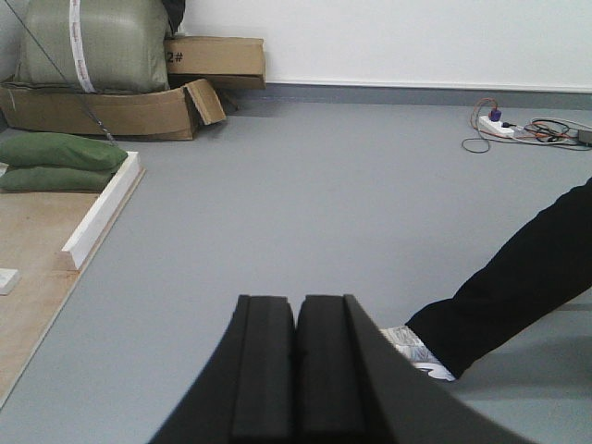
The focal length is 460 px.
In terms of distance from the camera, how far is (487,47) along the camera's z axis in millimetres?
2464

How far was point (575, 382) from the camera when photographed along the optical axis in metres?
1.15

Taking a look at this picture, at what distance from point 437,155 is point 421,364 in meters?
1.30

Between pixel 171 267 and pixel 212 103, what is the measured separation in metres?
1.09

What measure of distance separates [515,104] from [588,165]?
665 millimetres

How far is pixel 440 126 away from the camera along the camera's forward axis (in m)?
2.44

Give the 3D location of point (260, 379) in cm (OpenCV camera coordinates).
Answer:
(-0.7, 3.5, 9.3)

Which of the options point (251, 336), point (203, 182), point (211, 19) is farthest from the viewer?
point (211, 19)

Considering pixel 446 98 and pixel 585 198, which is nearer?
pixel 585 198

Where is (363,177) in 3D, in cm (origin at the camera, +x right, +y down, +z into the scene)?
(29.5, -13.1, 197.7)

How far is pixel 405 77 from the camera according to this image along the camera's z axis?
8.486 ft

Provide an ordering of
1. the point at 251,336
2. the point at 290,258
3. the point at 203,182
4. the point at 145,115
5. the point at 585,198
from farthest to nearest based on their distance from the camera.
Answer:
1. the point at 145,115
2. the point at 203,182
3. the point at 290,258
4. the point at 585,198
5. the point at 251,336

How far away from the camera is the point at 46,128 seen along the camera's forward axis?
2236 mm

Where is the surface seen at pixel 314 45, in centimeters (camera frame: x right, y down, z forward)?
(11.1, -87.9, 250.1)

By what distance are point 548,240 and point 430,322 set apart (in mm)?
320

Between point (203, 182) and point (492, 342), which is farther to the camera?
point (203, 182)

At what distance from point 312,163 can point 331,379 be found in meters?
1.99

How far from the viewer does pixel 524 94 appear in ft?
8.55

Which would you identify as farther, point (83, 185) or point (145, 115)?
point (145, 115)

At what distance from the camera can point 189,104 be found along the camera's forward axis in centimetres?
217.7

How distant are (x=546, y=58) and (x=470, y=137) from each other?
0.67 m

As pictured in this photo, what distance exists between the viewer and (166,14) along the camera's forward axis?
7.296ft

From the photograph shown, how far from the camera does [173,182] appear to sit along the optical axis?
1.92 metres
